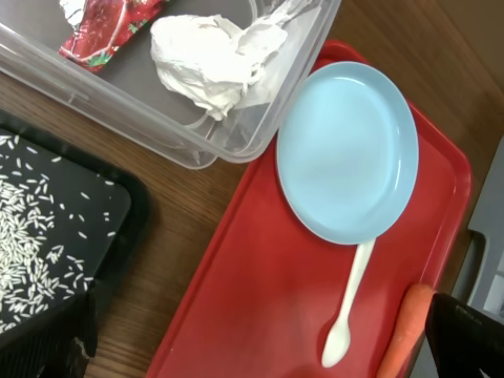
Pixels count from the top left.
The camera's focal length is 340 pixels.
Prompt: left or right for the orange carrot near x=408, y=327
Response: right

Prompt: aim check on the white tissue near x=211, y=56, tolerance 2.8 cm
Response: no

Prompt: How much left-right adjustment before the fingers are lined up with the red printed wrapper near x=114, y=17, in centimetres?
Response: 10.8 cm left

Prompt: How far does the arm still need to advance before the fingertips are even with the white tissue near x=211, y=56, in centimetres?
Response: roughly 18.7 cm

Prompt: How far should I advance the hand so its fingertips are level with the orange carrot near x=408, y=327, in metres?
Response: roughly 0.215 m

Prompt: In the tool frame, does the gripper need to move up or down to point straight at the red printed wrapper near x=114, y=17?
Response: up

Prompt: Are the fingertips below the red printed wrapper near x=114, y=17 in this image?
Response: yes

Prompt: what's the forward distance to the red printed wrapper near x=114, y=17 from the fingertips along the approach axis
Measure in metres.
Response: roughly 0.204 m

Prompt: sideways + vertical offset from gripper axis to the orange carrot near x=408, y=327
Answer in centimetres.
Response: 16.9 cm right; 24.6 cm down

